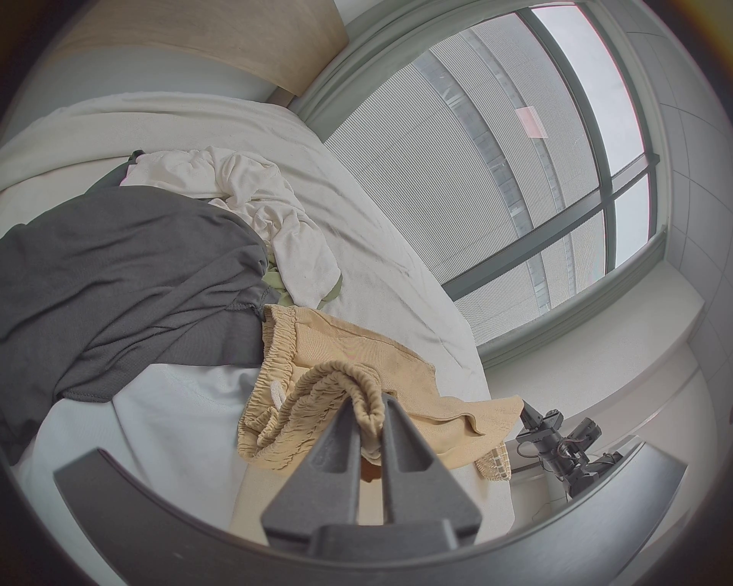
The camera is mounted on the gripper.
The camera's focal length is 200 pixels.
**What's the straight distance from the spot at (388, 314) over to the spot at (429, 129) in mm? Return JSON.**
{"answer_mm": 1095}

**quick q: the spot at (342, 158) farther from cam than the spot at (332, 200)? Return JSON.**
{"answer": true}

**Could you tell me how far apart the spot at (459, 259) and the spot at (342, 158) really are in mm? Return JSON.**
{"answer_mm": 1053}

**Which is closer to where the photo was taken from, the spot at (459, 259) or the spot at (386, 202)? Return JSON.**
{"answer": "spot at (386, 202)"}

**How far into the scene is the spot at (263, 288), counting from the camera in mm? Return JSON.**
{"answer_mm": 212}

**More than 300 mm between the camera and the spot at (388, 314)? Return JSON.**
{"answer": true}

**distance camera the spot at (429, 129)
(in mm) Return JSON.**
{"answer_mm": 881}

